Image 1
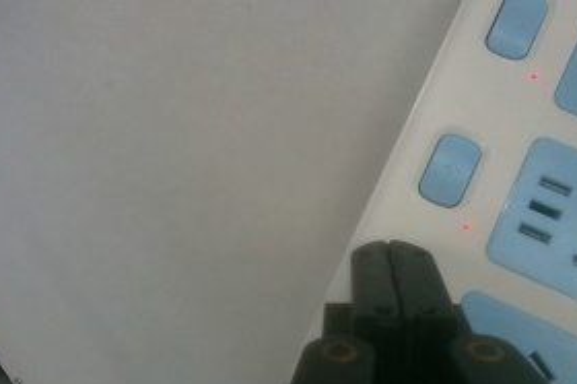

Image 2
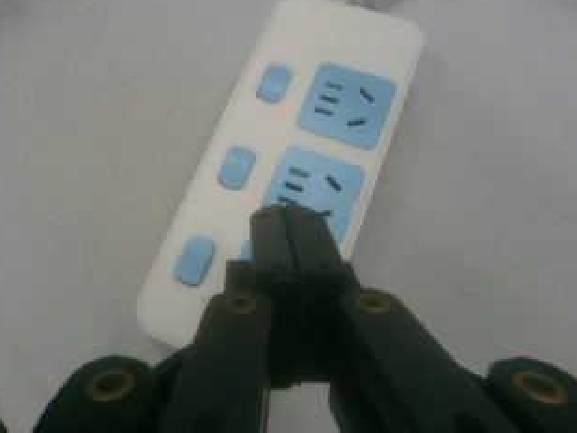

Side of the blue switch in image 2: left.
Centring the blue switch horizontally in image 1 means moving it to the left.
